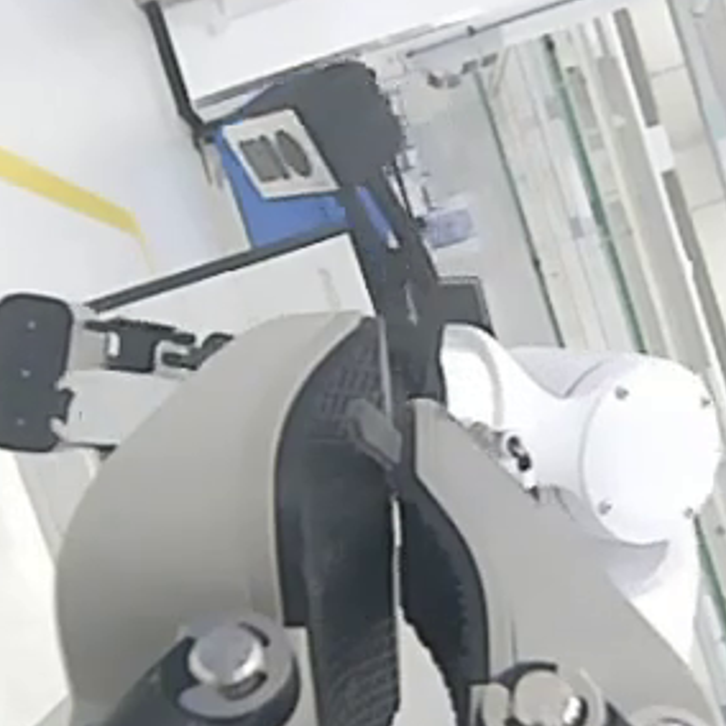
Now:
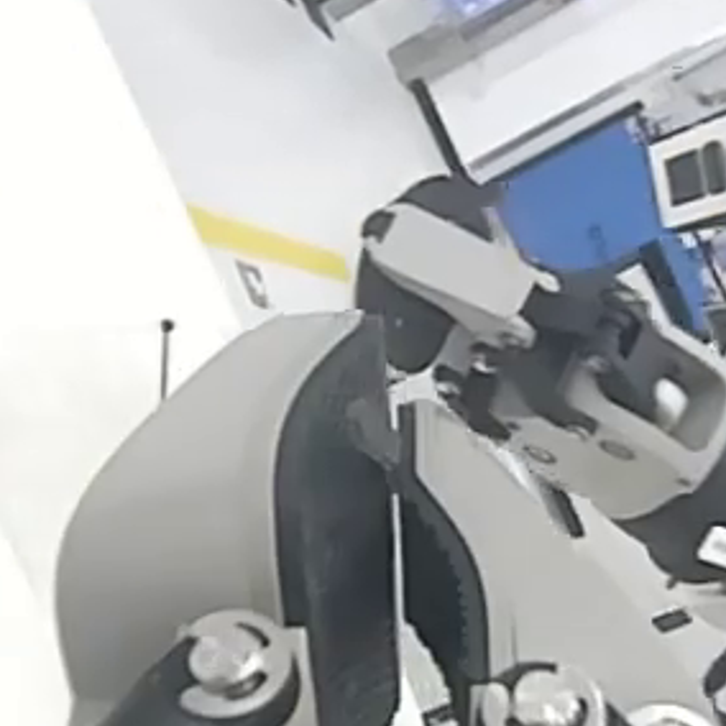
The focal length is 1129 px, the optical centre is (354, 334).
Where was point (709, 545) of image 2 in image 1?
hidden
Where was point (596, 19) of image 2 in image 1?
out of view
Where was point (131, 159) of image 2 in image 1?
out of view
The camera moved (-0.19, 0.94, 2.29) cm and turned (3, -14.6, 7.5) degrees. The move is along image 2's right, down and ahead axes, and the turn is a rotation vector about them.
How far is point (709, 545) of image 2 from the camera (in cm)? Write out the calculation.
Match in image 1: hidden, so can't triangulate
Depth by eye ≈ 33.8 cm
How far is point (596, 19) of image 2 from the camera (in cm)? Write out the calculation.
Match in image 1: out of view, so can't triangulate
Depth by eye ≈ 333.8 cm
